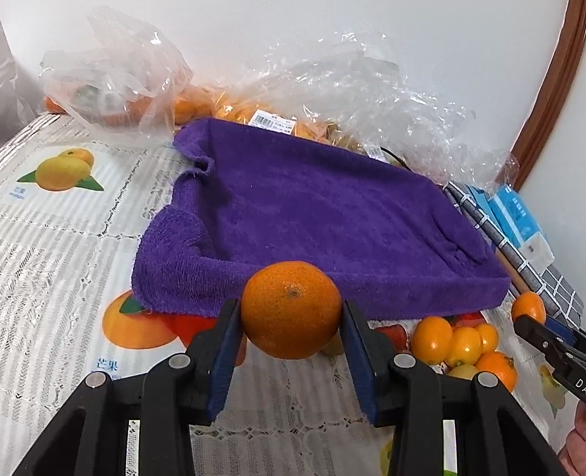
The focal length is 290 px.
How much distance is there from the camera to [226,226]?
0.702ft

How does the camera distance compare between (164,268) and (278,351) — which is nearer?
(278,351)

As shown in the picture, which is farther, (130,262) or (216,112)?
(216,112)

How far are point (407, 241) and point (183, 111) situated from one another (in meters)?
0.313

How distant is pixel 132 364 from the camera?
11.8cm

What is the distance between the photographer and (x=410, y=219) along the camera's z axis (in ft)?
1.068

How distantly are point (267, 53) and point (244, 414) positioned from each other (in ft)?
1.495

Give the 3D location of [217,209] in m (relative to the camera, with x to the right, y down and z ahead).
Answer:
(-0.060, -0.022, 0.222)

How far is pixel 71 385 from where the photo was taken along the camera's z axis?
0.306 feet

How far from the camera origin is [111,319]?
0.426 ft

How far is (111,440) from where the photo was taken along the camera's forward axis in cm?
4.9

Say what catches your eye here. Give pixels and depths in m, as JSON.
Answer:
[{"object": "loose fruit", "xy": [465, 346], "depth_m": 0.173}, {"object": "purple towel-lined tray", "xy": [319, 212], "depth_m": 0.273}]

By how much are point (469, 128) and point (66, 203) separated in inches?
27.95

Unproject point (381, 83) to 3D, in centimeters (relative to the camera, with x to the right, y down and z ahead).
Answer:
(15.1, -26.1, 42.4)

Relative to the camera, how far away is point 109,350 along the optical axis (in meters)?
0.117

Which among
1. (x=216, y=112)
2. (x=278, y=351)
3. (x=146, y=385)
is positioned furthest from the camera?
(x=216, y=112)

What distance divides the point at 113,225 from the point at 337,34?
1.402 feet

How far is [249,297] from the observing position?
10.9 cm
